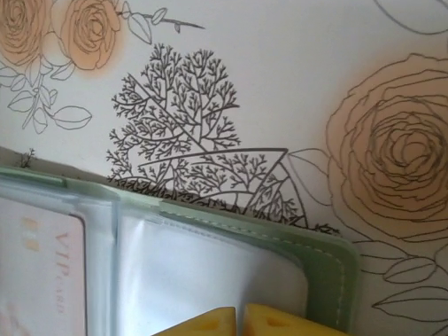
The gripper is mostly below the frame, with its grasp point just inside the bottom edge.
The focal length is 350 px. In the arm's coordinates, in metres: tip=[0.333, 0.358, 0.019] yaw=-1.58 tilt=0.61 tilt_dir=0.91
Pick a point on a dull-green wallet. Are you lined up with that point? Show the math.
Dull-green wallet: pixel (330, 263)
Going straight down, the gripper lands at: (250, 316)
Offset right in the picture ≈ 0.022 m
Offset up in the picture ≈ 0.018 m
Picture right, in the arm's axes = (cos(yaw), sin(yaw)) = (cos(-1.58), sin(-1.58)) = (-0.009, -1.000)
Picture up, in the arm's axes = (-sin(yaw), cos(yaw)) = (1.000, -0.009)
Move = offset right * picture right + offset up * picture up = 0.022 * (-0.009, -1.000) + 0.018 * (1.000, -0.009) = (0.018, -0.022) m
Goal = tip + move = (0.333, 0.358) + (0.018, -0.022) = (0.351, 0.336) m
Length of the move = sqrt(0.018^2 + (-0.022)^2) = 0.028 m
Lined up (within 0.02 m)? 0.028 >= 0.02, so no
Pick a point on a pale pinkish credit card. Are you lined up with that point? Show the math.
Pale pinkish credit card: pixel (38, 288)
Going straight down, the gripper lands at: (250, 316)
Offset right in the picture ≈ -0.100 m
Offset up in the picture ≈ -0.008 m (measured in the arm's xy plane; from this camera angle, the point appears above the landing spot)
Picture right, in the arm's axes = (cos(yaw), sin(yaw)) = (cos(-1.58), sin(-1.58)) = (-0.009, -1.000)
Picture up, in the arm's axes = (-sin(yaw), cos(yaw)) = (1.000, -0.009)
Move = offset right * picture right + offset up * picture up = -0.100 * (-0.009, -1.000) + (-0.008) * (1.000, -0.009) = (-0.007, 0.100) m
Goal = tip + move = (0.333, 0.358) + (-0.007, 0.100) = (0.326, 0.458) m
Length of the move = sqrt((-0.007)^2 + 0.100^2) = 0.100 m
Lined up (within 0.02 m)? 0.100 >= 0.02, so no
